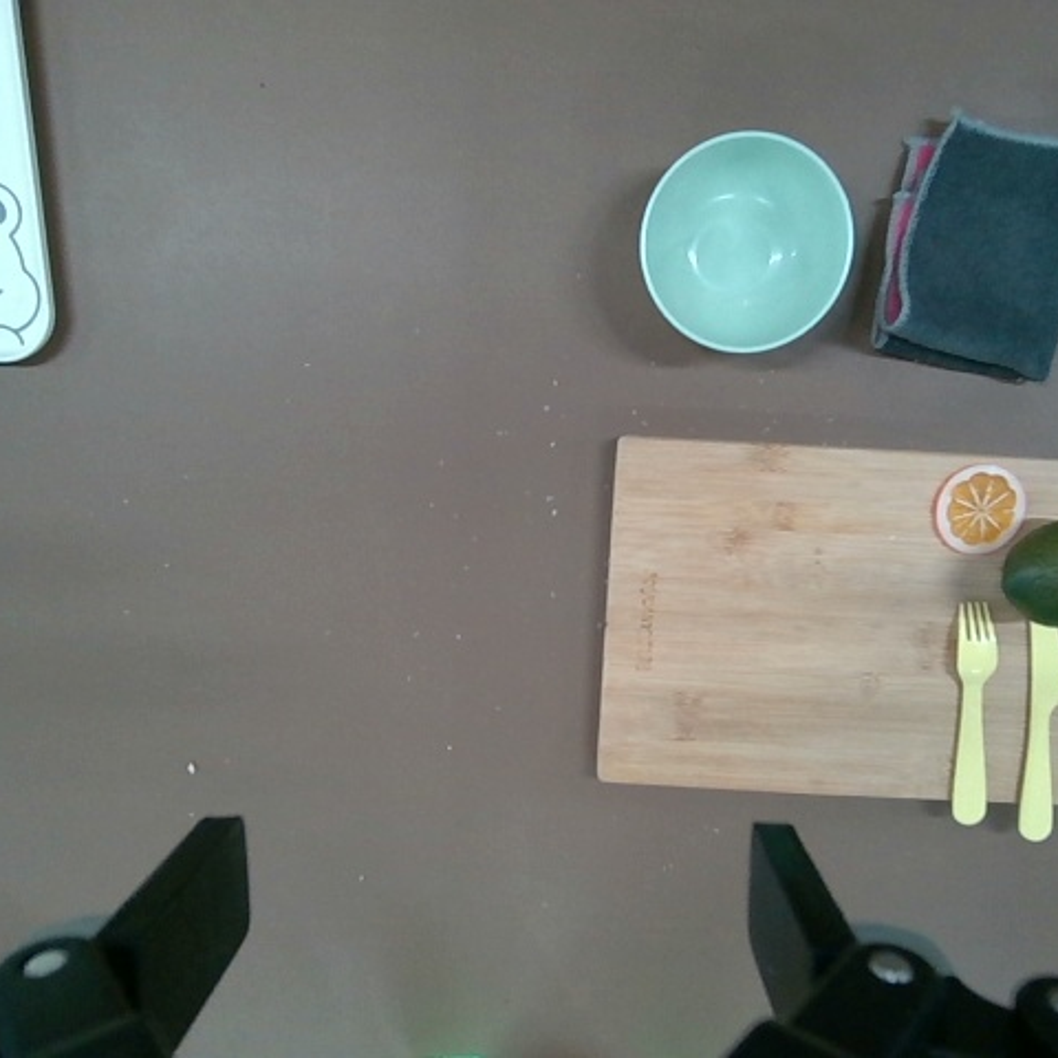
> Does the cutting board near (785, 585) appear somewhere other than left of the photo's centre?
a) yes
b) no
a)
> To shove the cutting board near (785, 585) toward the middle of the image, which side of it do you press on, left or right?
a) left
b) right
b)
